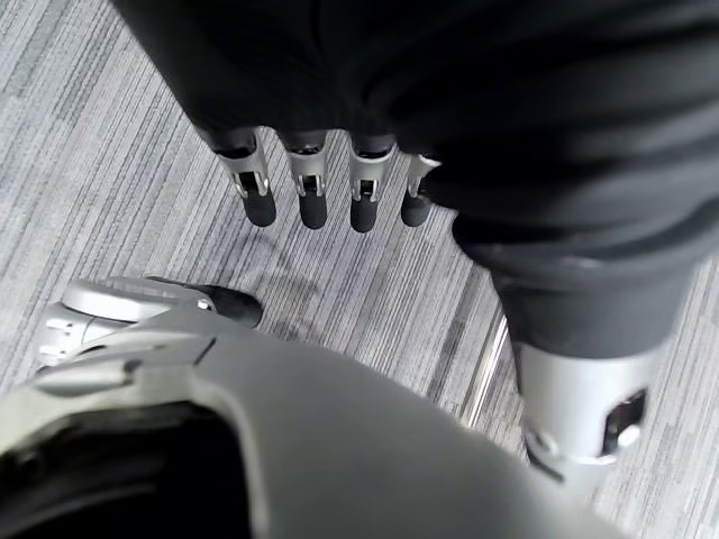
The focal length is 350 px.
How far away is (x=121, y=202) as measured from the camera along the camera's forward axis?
0.53m

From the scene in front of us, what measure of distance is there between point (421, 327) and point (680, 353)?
2.663ft

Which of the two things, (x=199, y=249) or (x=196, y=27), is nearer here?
(x=196, y=27)

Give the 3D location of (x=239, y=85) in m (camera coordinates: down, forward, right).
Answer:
(-0.043, 0.074, -0.027)

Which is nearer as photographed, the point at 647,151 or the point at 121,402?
the point at 647,151

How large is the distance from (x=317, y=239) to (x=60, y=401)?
530mm

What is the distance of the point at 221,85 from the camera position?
0.07 meters

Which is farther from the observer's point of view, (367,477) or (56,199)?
(56,199)

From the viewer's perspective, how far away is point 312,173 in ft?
0.60

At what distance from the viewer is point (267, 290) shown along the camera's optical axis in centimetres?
59.9

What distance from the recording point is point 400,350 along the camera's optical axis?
2.258 ft

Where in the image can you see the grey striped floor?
(102,157)

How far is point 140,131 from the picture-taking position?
0.53m

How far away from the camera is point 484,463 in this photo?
8.1 cm

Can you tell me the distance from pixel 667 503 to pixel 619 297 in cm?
139.8

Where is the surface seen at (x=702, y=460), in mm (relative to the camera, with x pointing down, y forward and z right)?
(517, 1039, 1009)

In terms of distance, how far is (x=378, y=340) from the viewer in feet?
2.20

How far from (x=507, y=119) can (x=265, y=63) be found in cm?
4.5
